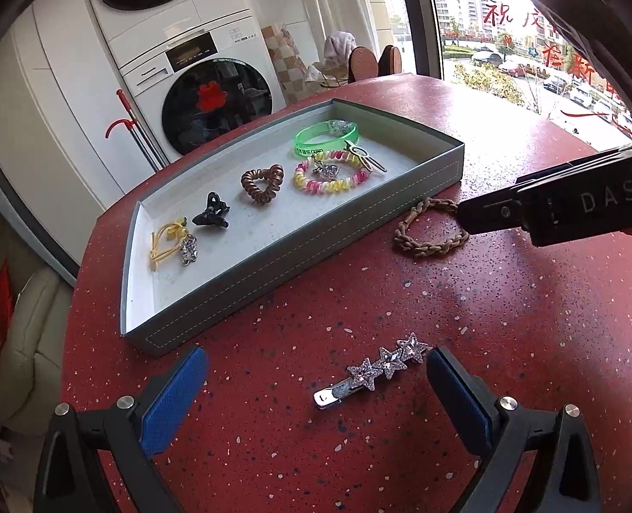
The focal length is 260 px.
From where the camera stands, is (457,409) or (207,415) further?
(207,415)

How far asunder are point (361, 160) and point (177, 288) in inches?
7.53

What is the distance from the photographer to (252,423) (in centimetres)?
11.8

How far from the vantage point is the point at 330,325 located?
14.7 centimetres

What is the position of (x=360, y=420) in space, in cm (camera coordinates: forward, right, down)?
(10.8, 2.2, 8.0)

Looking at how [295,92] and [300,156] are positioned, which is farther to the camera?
[295,92]

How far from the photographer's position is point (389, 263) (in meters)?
0.16

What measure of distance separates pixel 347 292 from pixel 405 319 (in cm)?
4.0

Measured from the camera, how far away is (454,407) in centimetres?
7.5

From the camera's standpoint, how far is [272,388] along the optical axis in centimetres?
12.9

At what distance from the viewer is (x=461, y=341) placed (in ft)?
0.39

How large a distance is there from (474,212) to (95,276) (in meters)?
0.41

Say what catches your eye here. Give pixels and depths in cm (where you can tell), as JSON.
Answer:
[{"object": "red speckled table", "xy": [526, 342], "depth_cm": 10.6}, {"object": "tray", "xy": [314, 261], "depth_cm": 17.4}, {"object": "yellow tie", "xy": [165, 246]}, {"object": "green bangle", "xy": [327, 136]}, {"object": "bracelet", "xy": [424, 249]}, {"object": "brown coil tie", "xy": [263, 185]}]

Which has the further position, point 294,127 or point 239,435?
point 294,127

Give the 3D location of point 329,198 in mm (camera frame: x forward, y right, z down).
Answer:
(215, 11, -48)

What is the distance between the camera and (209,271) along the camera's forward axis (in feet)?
0.65

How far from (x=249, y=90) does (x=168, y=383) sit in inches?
47.68

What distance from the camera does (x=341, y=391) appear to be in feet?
0.37
